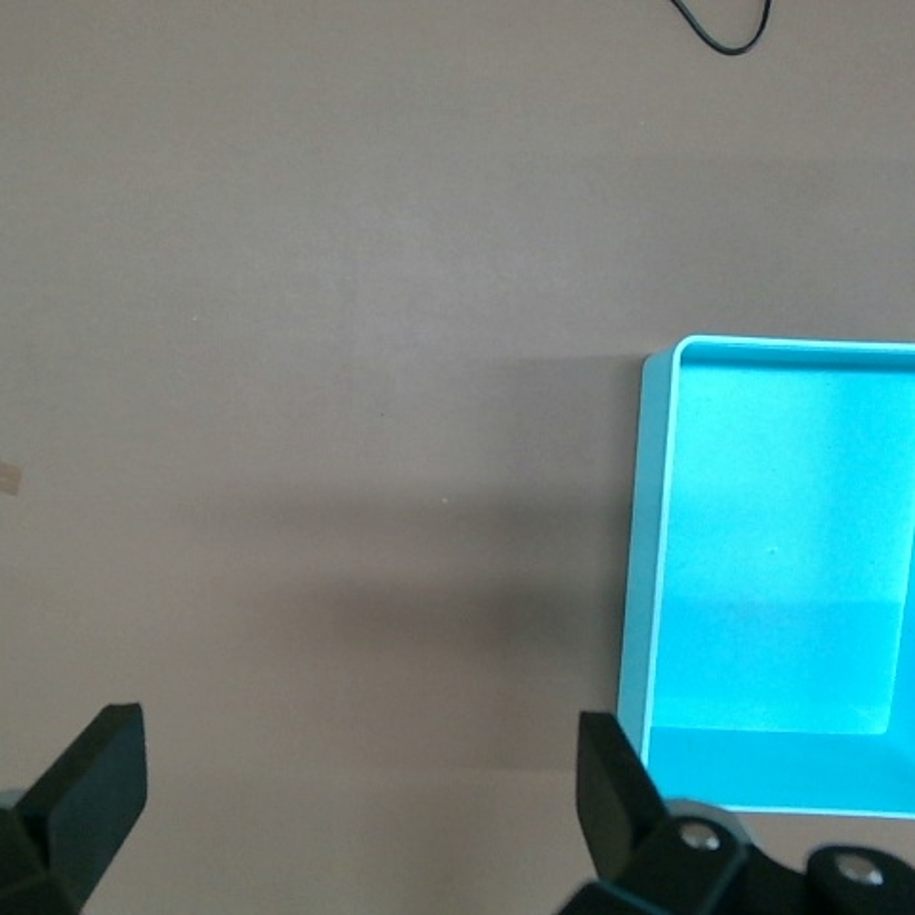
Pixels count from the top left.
What is the forward (approach-axis) distance from the jaw tips to the bin at pixel x=641, y=553? (in centimetres)
37.0 cm
How far do I need to slide sideways to line up with the bin at pixel x=641, y=553? (in centimetres)
right by 17.9 cm
